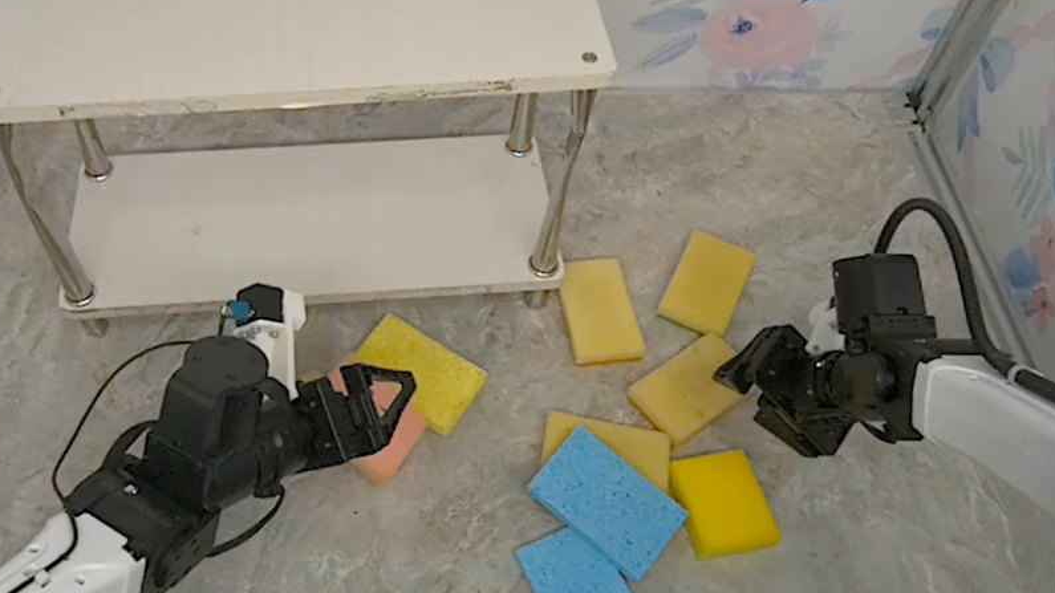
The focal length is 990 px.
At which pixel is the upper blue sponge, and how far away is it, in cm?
(604, 502), 87.2 cm
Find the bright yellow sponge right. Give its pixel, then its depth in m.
(727, 508), 0.879 m
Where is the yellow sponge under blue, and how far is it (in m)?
(641, 451), 0.926 m
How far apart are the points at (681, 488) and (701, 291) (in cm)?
22.1
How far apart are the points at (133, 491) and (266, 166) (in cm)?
49.1
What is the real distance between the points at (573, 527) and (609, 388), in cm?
16.3
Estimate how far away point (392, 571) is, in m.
0.871
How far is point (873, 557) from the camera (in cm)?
87.7
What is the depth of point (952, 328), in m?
1.032
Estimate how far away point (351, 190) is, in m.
1.065
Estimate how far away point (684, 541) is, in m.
0.886
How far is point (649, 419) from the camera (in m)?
0.953
